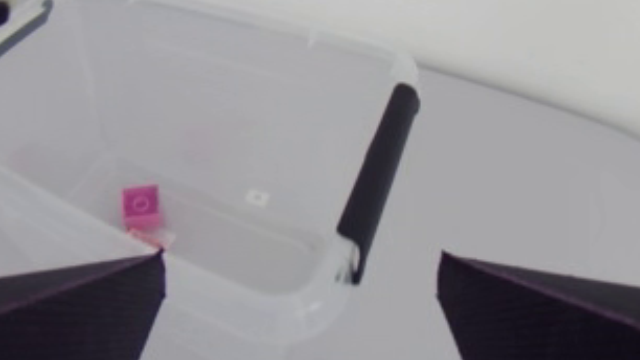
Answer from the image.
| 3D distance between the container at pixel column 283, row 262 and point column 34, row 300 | 325 millimeters |
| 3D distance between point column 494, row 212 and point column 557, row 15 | 254 millimeters |
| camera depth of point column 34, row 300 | 57 millimeters |
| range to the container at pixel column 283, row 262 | 377 millimeters |
